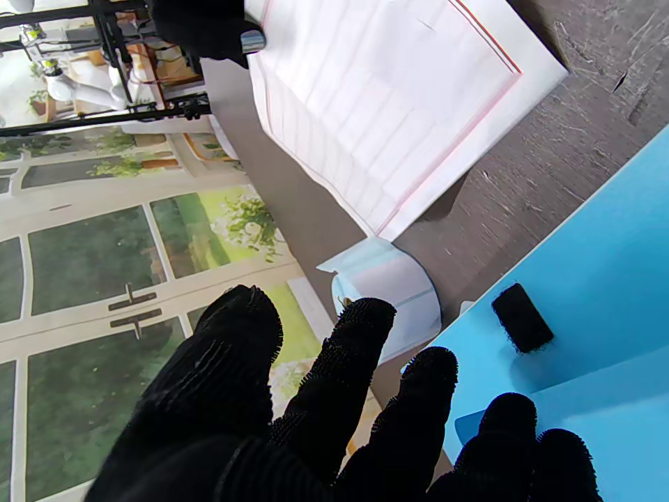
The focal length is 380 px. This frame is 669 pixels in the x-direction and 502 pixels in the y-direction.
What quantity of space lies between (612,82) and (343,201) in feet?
0.91

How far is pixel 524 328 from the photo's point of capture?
0.15 meters

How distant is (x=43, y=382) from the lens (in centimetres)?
51.1

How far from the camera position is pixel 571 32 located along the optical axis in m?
0.15

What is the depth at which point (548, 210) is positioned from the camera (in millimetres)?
187

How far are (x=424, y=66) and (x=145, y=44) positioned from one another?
2640 millimetres

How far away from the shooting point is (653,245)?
0.318 ft

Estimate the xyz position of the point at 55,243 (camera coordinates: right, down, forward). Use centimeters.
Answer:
(-48.7, -1.2, 68.9)

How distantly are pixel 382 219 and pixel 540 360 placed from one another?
0.21 metres

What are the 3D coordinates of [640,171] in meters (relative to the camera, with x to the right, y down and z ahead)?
(0.079, -0.020, 0.095)

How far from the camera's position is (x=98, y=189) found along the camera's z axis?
0.80 metres

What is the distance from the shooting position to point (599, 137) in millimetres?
154

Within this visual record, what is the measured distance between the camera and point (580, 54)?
5.97 inches

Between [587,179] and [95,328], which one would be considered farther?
[95,328]

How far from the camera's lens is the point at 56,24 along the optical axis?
2.04 m

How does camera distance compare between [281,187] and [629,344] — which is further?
[281,187]

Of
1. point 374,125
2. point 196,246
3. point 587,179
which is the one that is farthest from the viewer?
point 196,246

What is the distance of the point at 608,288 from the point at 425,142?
0.17m

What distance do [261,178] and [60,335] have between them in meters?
0.41

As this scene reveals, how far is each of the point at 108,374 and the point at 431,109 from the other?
533mm

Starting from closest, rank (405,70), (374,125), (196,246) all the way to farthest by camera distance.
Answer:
1. (405,70)
2. (374,125)
3. (196,246)

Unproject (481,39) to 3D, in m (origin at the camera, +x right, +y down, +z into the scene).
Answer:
(0.074, -0.105, 0.190)

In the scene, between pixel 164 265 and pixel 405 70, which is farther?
pixel 164 265
